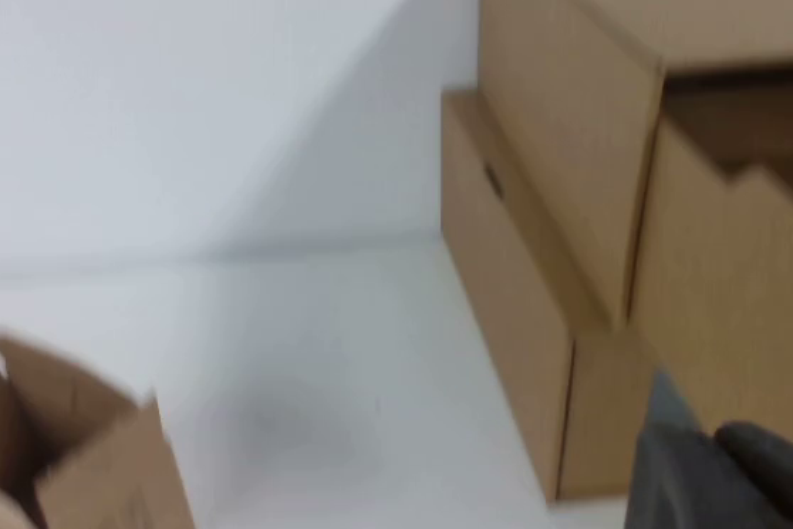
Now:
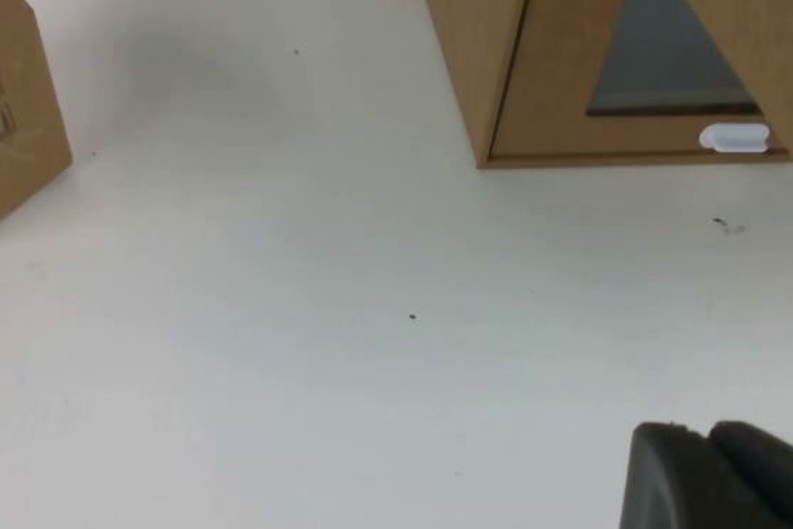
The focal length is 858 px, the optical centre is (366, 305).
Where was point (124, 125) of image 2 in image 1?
[235, 490]
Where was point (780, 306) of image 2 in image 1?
out of view
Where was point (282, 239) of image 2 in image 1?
out of view
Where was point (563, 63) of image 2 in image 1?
[610, 420]
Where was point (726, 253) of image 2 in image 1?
out of view
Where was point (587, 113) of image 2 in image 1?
hidden
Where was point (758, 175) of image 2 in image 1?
out of view
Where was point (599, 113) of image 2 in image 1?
hidden
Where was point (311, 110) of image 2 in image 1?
[394, 455]
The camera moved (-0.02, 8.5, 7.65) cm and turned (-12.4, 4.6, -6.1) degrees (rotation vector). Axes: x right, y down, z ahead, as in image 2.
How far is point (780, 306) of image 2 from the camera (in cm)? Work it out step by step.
In image 1: out of view, so can't triangulate
Estimated depth ≈ 39.0 cm
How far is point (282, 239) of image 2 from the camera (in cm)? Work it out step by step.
In image 1: out of view, so can't triangulate
Estimated depth ≈ 41.6 cm
